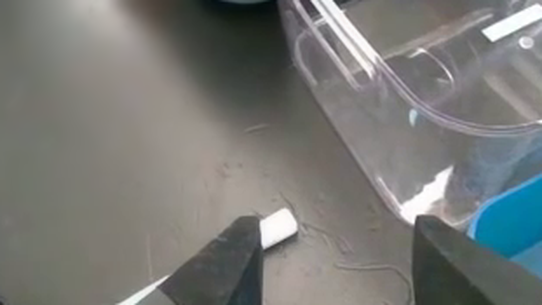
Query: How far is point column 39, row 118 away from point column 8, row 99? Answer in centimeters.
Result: 2.5
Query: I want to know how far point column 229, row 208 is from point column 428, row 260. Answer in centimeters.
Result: 18.5
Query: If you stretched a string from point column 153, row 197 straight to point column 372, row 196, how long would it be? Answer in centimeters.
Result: 10.6
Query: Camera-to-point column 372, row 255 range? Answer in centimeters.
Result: 25.3
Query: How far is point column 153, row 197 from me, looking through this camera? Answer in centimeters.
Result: 27.9
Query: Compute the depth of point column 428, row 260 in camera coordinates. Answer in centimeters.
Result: 9.3
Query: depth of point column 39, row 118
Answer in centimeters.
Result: 31.2
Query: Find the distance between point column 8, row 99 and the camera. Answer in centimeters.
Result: 32.1
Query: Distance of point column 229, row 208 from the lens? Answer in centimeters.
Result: 27.2
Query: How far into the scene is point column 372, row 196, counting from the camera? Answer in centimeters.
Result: 26.9
